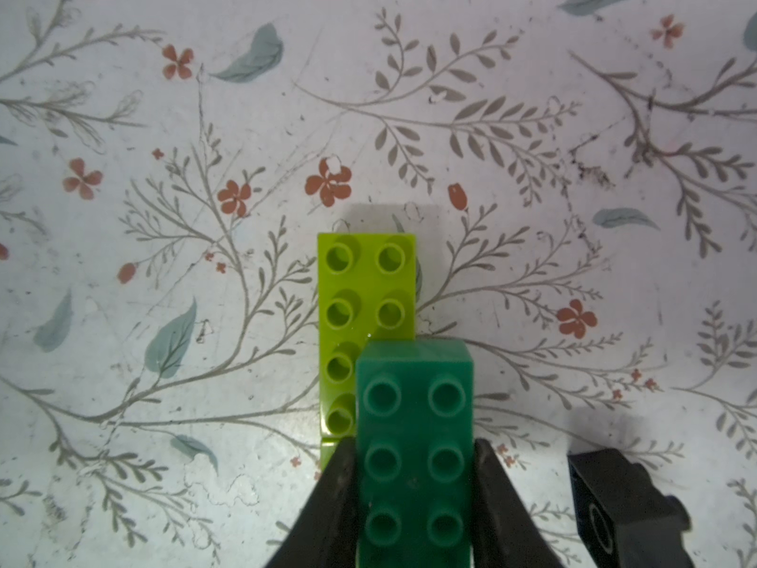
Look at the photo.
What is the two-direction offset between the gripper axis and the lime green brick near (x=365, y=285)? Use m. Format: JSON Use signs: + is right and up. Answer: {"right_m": -0.017, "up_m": 0.039}
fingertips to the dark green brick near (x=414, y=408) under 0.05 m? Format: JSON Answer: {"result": true}
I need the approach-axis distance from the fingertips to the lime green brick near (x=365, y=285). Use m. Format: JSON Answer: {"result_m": 0.030}
